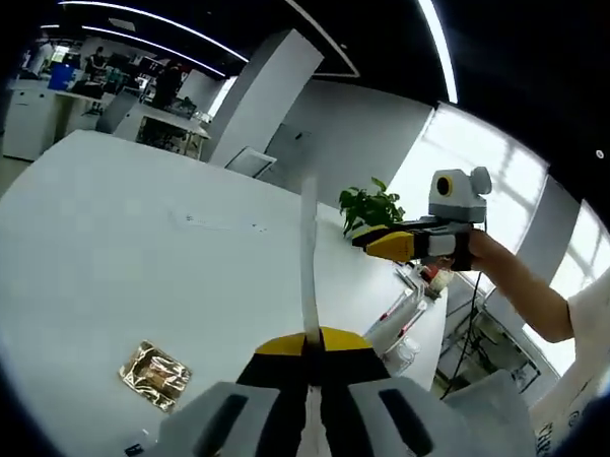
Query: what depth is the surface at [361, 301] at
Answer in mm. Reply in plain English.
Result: I'd say 530mm.
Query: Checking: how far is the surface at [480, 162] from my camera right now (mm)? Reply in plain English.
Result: I'd estimate 1802mm.
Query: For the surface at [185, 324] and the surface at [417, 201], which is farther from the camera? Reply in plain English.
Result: The surface at [417, 201] is further.
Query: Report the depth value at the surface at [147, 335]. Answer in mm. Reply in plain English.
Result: 167mm, roughly.
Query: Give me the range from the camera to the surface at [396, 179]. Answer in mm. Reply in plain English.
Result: I'd say 2441mm.
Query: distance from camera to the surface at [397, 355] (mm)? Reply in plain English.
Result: 184mm, roughly.
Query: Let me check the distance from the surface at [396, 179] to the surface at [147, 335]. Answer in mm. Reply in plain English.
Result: Close to 2721mm.
